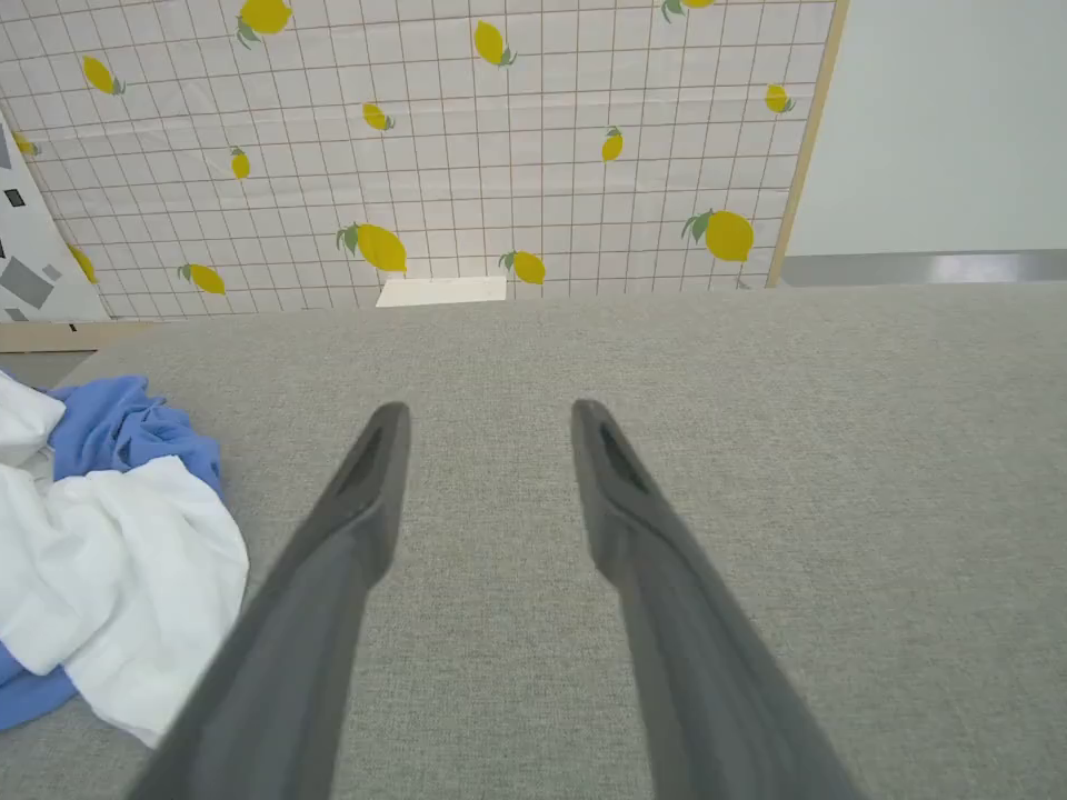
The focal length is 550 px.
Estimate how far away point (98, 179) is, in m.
0.897
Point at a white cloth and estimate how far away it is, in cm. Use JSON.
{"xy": [96, 559], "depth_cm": 22.1}
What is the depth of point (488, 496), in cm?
27.1
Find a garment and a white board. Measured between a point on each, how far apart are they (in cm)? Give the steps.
Garment: at (120, 429), depth: about 28.7 cm
White board: at (999, 146), depth: about 95.7 cm
Difference in the image plane: about 125.6 cm
Depth difference = 95.7 - 28.7 = 67.0 cm
Straight-line distance = sqrt(difference in the image plane^2 + depth difference^2) = sqrt(125.6^2 + 67.0^2) = 142.4 cm
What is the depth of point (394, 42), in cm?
76.2
